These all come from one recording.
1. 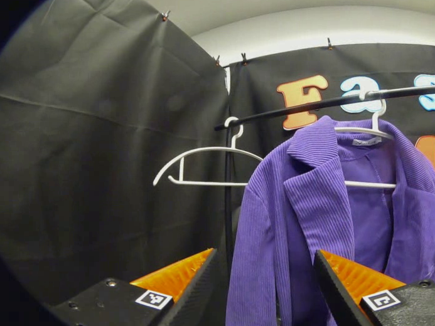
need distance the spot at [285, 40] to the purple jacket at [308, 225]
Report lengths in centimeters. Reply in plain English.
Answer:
Measured point to point, the spot at [285, 40] and the purple jacket at [308, 225] are 250.9 centimeters apart.
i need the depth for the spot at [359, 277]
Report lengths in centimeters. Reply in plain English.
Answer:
The distance between the lens and the spot at [359, 277] is 7.9 centimeters.
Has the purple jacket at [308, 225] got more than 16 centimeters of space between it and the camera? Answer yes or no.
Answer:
yes
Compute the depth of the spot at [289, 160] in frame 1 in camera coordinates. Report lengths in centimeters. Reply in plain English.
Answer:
By my estimate, the spot at [289, 160] in frame 1 is 24.2 centimeters from the camera.
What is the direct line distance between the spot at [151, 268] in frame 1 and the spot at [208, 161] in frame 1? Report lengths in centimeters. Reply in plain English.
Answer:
Measured in 3D, the distance from the spot at [151, 268] in frame 1 to the spot at [208, 161] in frame 1 is 58.4 centimeters.
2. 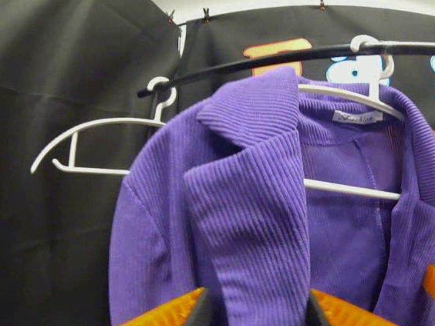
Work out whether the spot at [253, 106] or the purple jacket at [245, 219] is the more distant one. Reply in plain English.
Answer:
Out of the spot at [253, 106] and the purple jacket at [245, 219], the one further from the camera is the spot at [253, 106].
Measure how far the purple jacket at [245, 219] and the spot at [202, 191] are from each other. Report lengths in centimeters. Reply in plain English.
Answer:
As the crow flies, the purple jacket at [245, 219] to the spot at [202, 191] is 3.2 centimeters.
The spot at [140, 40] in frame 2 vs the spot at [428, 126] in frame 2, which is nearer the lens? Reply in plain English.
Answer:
Of the two, the spot at [140, 40] in frame 2 and the spot at [428, 126] in frame 2, the one nearest the camera is the spot at [428, 126] in frame 2.
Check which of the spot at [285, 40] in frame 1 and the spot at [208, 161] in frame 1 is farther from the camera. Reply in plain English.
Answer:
Of the pair the spot at [285, 40] in frame 1 and the spot at [208, 161] in frame 1, the one farther out is the spot at [285, 40] in frame 1.
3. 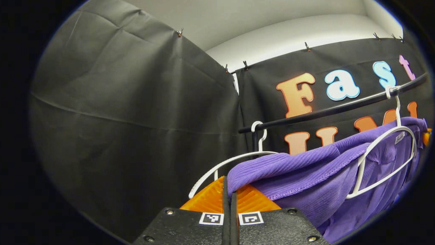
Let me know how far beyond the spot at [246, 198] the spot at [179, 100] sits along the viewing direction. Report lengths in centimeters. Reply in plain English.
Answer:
The depth offset of the spot at [179, 100] relative to the spot at [246, 198] is 42.9 centimeters.
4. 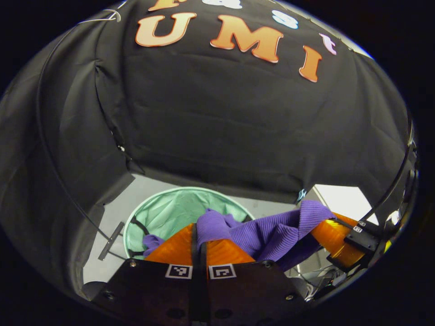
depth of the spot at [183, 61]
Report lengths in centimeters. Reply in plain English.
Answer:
Looking through the camera, the spot at [183, 61] is about 53.6 centimeters away.
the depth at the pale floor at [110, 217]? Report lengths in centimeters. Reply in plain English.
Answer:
The range from the camera to the pale floor at [110, 217] is 54.5 centimeters.
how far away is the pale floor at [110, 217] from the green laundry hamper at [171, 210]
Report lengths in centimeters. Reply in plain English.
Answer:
Going straight from the green laundry hamper at [171, 210] to the pale floor at [110, 217] covers 44.1 centimeters.
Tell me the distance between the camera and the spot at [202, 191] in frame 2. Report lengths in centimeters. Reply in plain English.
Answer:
The spot at [202, 191] in frame 2 appears at a camera distance of 14.6 centimeters.
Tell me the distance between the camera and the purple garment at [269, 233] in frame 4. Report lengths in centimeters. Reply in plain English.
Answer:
The range from the camera to the purple garment at [269, 233] in frame 4 is 15.0 centimeters.
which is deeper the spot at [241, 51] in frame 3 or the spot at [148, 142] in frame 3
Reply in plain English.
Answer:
From the camera's viewpoint, the farther of the spot at [241, 51] in frame 3 and the spot at [148, 142] in frame 3 is the spot at [241, 51] in frame 3.
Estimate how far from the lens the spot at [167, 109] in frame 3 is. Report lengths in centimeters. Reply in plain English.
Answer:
The camera is separated from the spot at [167, 109] in frame 3 by 46.2 centimeters.
